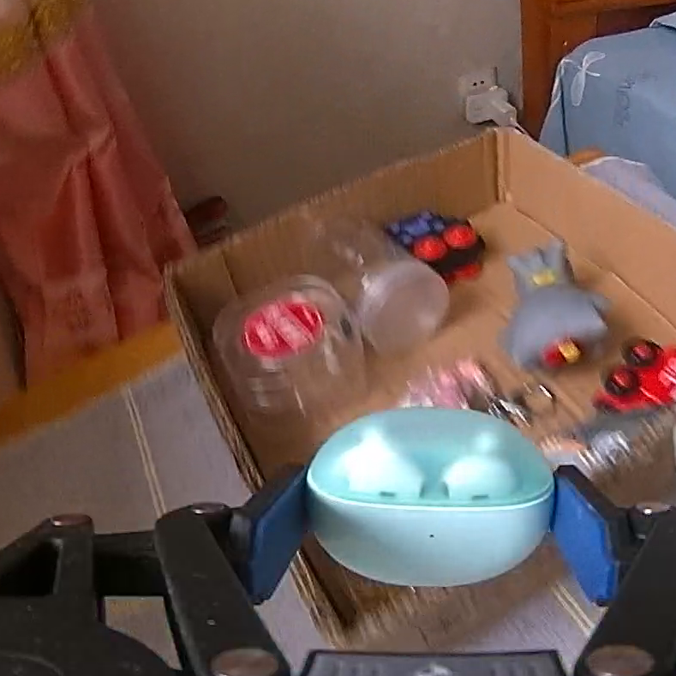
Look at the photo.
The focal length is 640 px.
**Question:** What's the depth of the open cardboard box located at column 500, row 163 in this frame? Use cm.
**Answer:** 44.6 cm

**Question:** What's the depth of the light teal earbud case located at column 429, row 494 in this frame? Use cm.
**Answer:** 13.0 cm

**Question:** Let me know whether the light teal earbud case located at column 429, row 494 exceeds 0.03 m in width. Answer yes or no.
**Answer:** yes

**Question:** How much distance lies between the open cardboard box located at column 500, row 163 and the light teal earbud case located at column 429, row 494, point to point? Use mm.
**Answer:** 354 mm

